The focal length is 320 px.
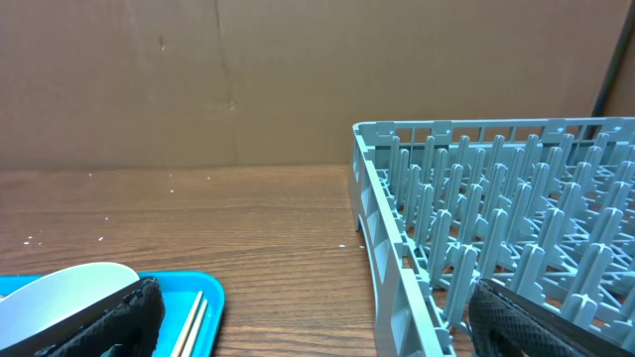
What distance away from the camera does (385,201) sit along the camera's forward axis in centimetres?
29.3

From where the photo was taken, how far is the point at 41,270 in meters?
0.38

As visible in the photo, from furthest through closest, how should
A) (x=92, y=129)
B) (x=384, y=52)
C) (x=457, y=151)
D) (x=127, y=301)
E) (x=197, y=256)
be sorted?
1. (x=92, y=129)
2. (x=384, y=52)
3. (x=457, y=151)
4. (x=197, y=256)
5. (x=127, y=301)

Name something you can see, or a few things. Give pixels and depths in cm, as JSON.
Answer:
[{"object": "chopsticks", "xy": [193, 322], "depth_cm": 29.9}]

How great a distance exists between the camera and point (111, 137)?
61.1 centimetres

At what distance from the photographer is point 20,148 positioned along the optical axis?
2.053ft

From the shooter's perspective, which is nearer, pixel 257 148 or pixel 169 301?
pixel 169 301

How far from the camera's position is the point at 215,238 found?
16.63 inches

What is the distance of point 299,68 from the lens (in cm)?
55.1

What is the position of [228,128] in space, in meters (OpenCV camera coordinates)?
(-0.160, -0.091, 0.600)

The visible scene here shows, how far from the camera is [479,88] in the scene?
565mm

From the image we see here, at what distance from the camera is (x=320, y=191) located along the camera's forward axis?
1.741 feet

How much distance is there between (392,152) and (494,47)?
0.25 metres

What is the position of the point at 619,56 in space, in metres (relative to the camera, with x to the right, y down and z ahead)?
(0.516, -0.205, 0.541)

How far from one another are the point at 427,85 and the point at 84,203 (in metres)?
0.61

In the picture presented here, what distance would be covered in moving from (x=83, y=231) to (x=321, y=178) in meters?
0.37

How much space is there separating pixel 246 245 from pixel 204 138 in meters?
0.28

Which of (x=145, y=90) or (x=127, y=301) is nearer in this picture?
(x=127, y=301)
